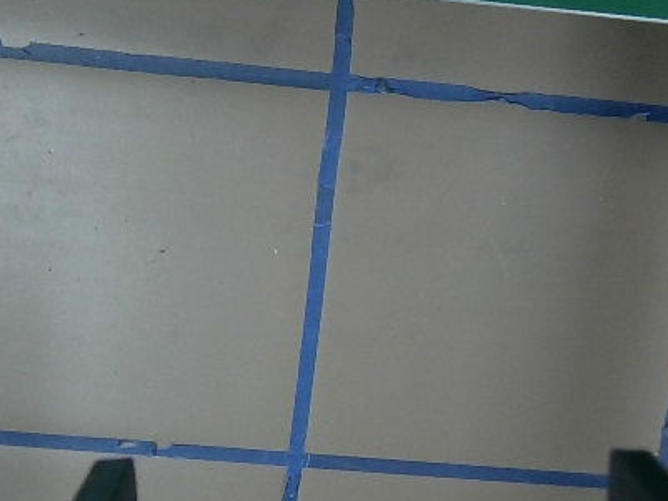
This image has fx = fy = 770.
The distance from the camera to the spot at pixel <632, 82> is 44.9 cm.
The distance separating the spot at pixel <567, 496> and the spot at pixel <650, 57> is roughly 28.6 cm.
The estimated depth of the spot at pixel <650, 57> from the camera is 44.6 cm.
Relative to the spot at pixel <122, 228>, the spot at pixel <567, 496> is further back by 7.0 cm.
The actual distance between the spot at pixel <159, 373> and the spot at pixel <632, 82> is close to 33.4 cm.
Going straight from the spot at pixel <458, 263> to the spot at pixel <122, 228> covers 20.4 cm.
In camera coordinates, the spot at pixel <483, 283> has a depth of 47.9 cm.
